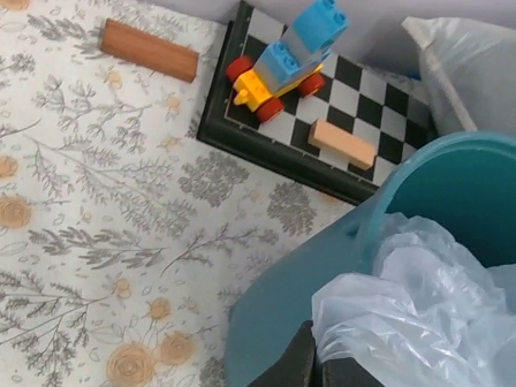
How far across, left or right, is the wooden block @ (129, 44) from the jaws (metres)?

0.189 m left.

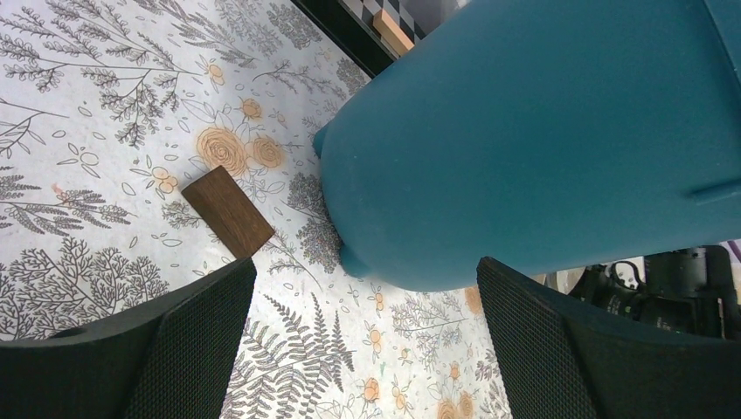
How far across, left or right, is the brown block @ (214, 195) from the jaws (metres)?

0.100 m left.

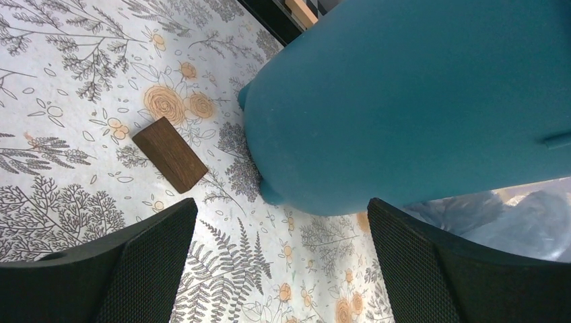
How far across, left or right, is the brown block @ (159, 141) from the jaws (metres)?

0.100 m left.

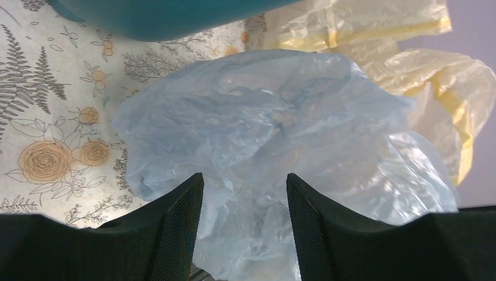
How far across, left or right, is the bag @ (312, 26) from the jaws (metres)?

0.104 m right.

